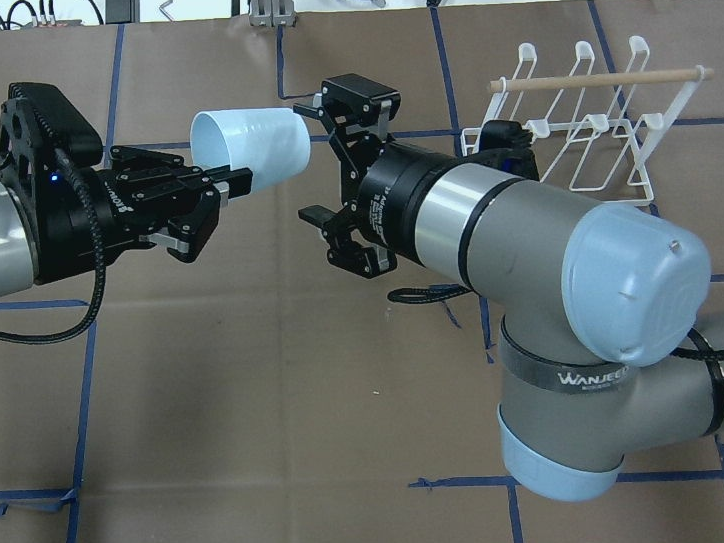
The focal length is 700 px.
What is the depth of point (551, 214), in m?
0.372
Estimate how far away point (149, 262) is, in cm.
91.2
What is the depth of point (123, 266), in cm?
91.3
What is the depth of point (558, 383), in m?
0.393
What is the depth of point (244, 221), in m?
0.934
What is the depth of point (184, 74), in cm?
104.2
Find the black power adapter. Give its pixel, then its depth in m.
(121, 1), 1.202 m
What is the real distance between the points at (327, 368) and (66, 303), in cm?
34.4
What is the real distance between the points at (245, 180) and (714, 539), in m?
0.631
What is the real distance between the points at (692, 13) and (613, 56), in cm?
15.5
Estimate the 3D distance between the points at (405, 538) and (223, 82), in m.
0.679
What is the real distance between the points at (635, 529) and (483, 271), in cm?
51.0
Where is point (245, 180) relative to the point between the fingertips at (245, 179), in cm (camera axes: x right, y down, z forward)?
0.1, 0.3, -1.5
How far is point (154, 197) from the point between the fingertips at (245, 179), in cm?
9.5
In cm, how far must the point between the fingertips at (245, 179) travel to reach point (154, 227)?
10.9
